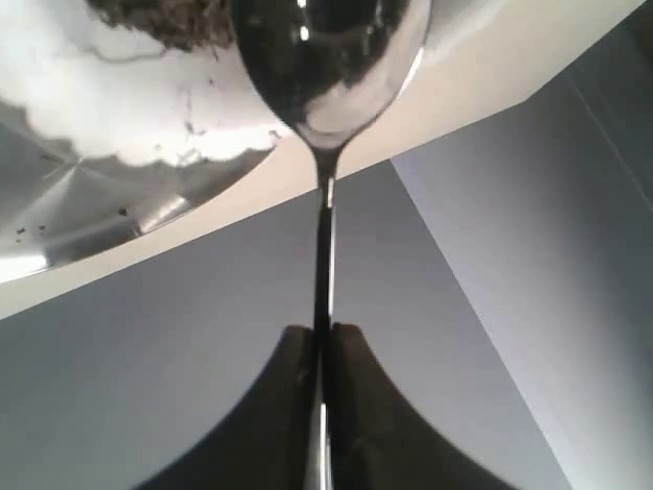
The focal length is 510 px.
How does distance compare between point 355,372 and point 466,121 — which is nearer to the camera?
point 355,372

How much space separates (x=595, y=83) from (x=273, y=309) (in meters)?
1.166

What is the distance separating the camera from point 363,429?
7.6cm

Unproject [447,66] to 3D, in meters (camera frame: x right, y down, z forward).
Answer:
(0.105, -0.156, 0.444)

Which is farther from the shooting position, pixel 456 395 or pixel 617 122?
pixel 617 122

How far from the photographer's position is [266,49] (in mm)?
100

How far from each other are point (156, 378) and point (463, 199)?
0.736 metres

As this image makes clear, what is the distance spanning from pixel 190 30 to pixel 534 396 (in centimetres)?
110.9

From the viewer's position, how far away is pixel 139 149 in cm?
11.3

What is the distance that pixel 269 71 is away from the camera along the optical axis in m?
0.102

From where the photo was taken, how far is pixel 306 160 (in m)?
0.494

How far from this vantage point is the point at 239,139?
0.448 ft

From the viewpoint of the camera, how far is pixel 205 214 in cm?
49.9

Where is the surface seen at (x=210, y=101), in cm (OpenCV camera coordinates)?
(-2.9, -3.6, 12.7)

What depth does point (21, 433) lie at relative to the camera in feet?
2.358

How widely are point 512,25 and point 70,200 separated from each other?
1.209ft

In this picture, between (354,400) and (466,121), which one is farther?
(466,121)
